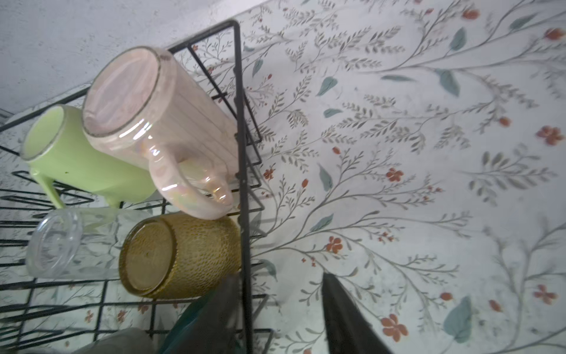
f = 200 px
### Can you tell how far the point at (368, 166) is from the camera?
Estimated at 21.4 cm.

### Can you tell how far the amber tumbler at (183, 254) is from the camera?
Estimated at 14.1 cm.

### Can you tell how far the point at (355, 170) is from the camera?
Estimated at 21.7 cm.

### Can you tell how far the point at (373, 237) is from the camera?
Estimated at 19.3 cm.

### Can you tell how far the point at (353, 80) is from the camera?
Estimated at 25.0 cm.

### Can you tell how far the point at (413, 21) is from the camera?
Estimated at 25.0 cm.

